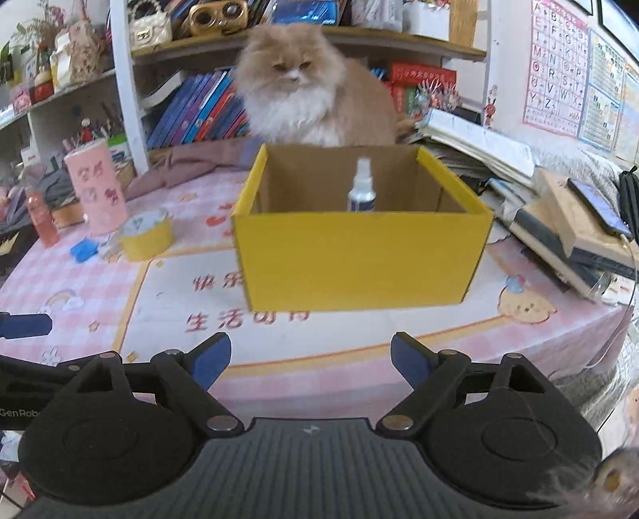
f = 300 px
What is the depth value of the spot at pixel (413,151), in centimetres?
40.8 centimetres

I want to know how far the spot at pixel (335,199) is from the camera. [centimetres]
46.0 centimetres

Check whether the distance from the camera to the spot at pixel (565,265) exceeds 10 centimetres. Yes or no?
Yes

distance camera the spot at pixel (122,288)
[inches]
13.5 inches

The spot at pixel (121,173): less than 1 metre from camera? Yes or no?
Yes

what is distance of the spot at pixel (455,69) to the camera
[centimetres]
67.1 centimetres

